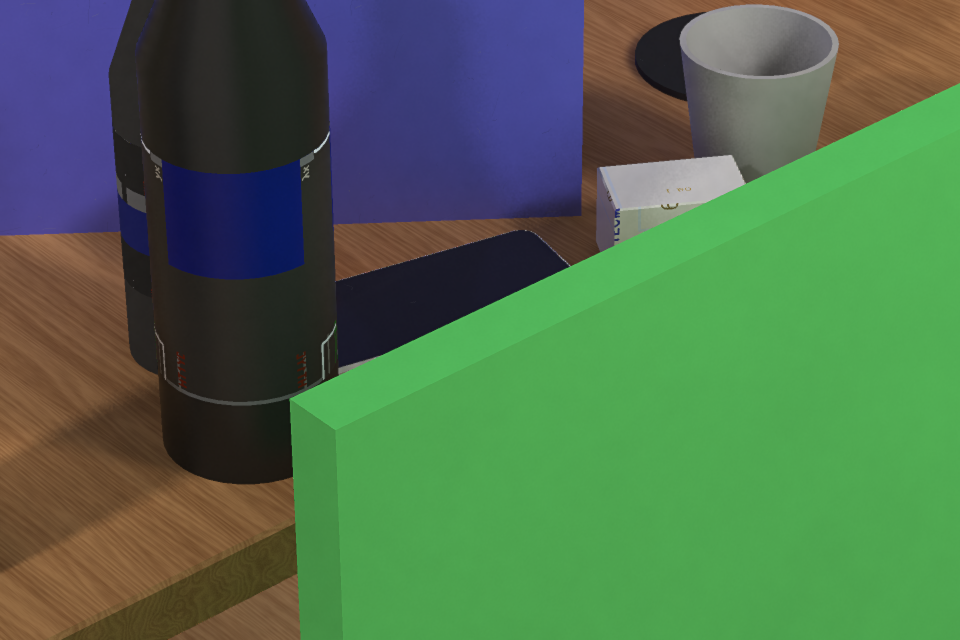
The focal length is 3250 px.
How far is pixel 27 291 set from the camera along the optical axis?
148.7 centimetres

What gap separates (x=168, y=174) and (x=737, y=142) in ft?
1.087

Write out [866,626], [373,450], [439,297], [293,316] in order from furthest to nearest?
[439,297] → [293,316] → [866,626] → [373,450]

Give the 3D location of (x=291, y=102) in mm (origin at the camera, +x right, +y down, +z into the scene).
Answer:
(-74, -85, 1271)

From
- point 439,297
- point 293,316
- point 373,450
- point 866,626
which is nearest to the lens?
point 373,450

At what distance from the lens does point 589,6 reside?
5.643 feet

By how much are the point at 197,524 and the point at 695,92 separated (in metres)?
0.338

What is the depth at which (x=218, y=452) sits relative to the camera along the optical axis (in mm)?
1352

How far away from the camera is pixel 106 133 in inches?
59.11

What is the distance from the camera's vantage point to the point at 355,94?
1.498 m

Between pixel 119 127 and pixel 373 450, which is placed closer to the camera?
pixel 373 450

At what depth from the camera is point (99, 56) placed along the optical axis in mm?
1480

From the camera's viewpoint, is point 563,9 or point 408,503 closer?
point 408,503

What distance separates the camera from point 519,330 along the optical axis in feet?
3.004

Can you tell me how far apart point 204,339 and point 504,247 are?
22.0 cm

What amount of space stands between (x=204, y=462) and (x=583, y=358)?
1.481 feet

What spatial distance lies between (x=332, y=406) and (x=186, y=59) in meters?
0.402

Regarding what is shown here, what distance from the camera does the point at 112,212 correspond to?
1.524m

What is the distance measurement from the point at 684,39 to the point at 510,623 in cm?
60.5

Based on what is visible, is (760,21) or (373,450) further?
(760,21)

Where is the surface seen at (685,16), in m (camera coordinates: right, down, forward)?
(0.107, -0.159, 1.701)

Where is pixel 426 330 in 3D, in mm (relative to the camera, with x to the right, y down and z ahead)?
(-24, 5, 1442)

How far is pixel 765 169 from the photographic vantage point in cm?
152.0
